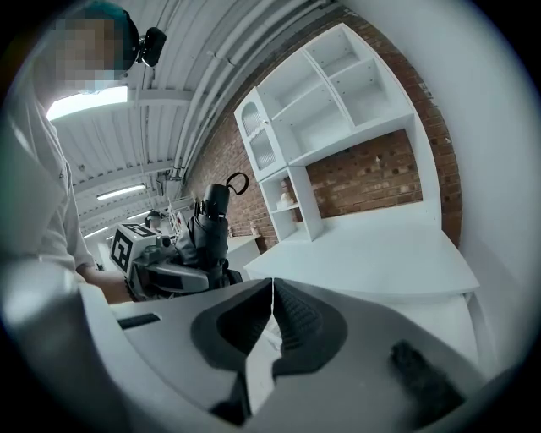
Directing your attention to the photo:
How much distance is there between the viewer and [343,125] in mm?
673

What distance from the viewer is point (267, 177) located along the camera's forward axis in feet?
2.98

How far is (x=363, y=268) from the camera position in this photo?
0.40 meters

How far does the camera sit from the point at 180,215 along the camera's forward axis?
7.344 ft

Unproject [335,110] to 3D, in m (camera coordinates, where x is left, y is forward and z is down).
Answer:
(-0.426, 0.666, -0.689)

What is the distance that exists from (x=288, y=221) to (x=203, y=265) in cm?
96.8

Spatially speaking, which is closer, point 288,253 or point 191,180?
point 288,253

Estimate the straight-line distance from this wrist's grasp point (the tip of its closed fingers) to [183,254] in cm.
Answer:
15.6

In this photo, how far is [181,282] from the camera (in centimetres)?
14.2

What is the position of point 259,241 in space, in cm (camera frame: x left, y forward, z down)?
(15.9, 172.9, 39.1)

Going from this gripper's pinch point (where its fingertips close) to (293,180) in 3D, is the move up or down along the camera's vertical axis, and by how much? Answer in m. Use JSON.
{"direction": "up", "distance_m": 0.258}

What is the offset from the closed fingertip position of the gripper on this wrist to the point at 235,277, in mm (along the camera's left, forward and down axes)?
(64, 124, 74)

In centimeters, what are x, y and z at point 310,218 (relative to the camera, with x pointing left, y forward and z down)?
(-26.6, 84.5, 3.8)

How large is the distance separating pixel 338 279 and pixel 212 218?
1.548 feet

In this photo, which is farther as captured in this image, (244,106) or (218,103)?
(218,103)

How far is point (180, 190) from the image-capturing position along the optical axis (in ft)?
12.60

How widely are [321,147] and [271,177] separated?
1.295ft

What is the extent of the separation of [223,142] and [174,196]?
392.3 centimetres

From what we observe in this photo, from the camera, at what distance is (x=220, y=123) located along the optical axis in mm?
1623

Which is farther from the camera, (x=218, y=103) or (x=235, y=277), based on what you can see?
(x=218, y=103)

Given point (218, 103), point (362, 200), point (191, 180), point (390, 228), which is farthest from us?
point (191, 180)

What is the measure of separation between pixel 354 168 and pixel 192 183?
11.395 feet

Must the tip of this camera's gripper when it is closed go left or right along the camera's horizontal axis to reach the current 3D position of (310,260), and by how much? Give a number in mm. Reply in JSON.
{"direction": "right", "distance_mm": 209}

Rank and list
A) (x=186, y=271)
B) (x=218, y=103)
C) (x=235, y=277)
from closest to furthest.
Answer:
1. (x=186, y=271)
2. (x=235, y=277)
3. (x=218, y=103)

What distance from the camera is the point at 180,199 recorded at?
9.734 feet

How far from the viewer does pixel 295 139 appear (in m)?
0.90

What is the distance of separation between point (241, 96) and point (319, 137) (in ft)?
4.05
